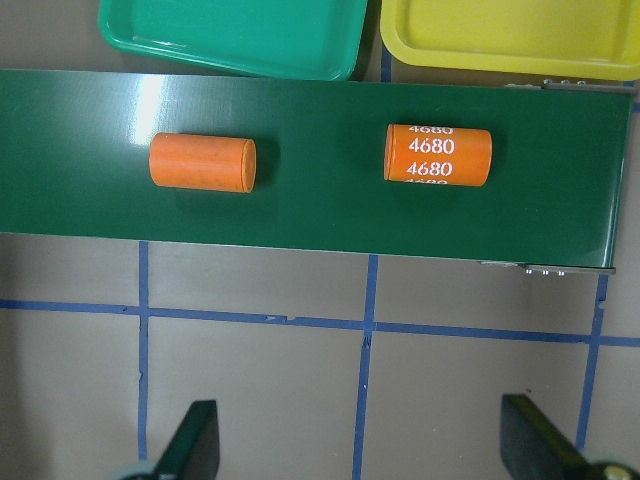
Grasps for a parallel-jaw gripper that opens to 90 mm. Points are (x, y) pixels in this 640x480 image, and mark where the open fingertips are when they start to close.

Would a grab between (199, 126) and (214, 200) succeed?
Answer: Yes

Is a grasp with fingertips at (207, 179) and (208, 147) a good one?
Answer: No

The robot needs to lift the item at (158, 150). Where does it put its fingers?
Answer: [[206, 202], [210, 125]]

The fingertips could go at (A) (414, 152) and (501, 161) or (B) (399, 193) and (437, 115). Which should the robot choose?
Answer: B

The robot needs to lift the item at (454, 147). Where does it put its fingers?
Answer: [[430, 196], [436, 115]]

